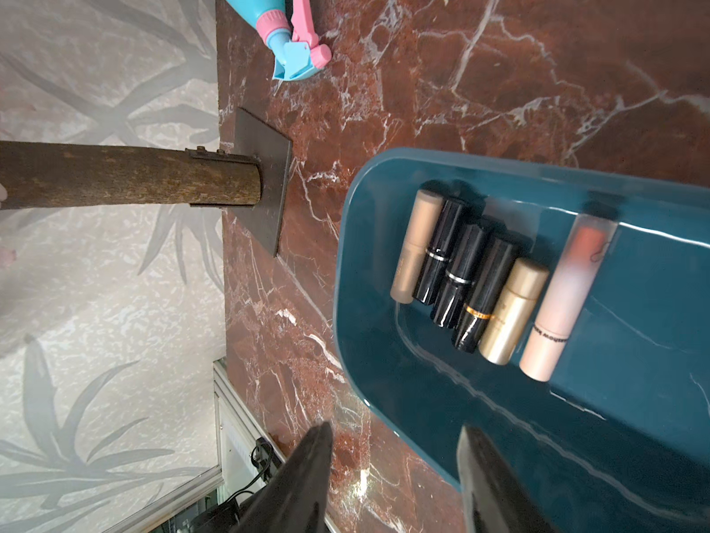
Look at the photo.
[INFO] the dark teal storage box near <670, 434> left/right of gripper: right
[INFO] range to the dark teal storage box: 6.1 inches
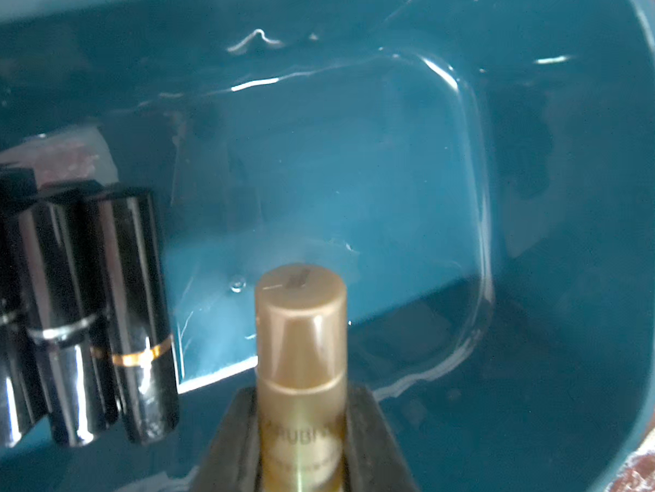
[INFO] range to the beige tube near <300, 293>: 2.9 inches
